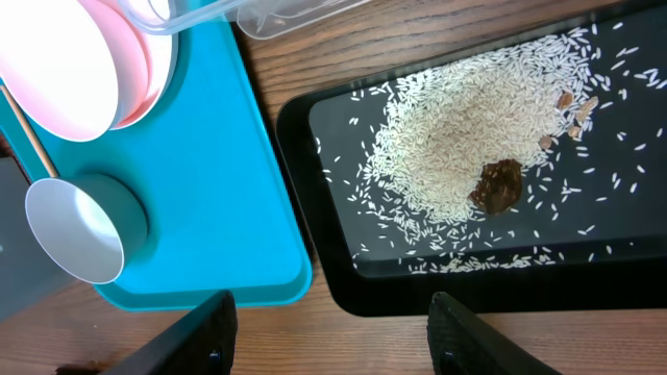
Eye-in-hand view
the black tray located at <317, 156> depth from viewpoint: 27.9 cm
distance camera to the point at <452, 290>: 27.8 cm
the point at <399, 339> distance from lens: 33.2 cm
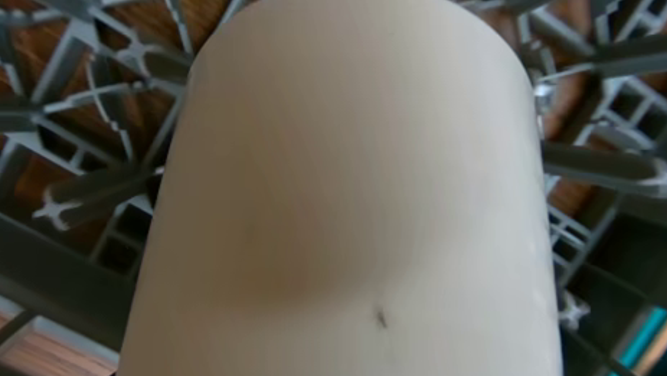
the cup located at <337, 231> depth from viewpoint: 6.3 cm
distance camera to the point at <218, 176>: 7.2 cm
the point at <232, 105> distance from lens: 7.8 cm
